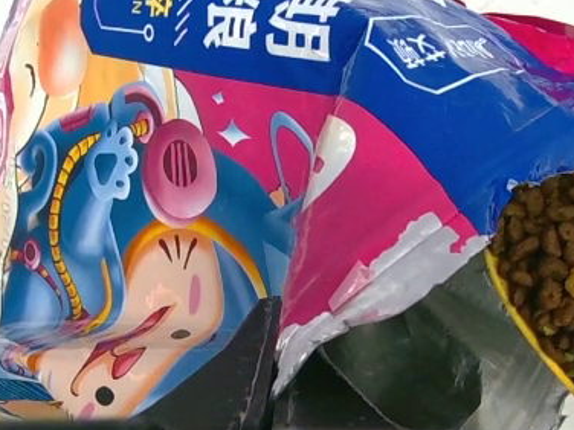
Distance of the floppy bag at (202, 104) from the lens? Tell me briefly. It's 6.3 inches away.
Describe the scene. A glossy blue and magenta bag with cartoon characters and white Chinese lettering fills most of the view. Brown kibble shows at the right edge, and dark gripper parts are at the bottom. The bag has a worn, whitish crease near the middle.
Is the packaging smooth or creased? It is creased and bent, with a worn whitish fold.
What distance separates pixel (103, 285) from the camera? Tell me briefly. Pixel (103, 285) sits about 6.9 inches away.
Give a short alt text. Colourful cartoon bag with brown kibble
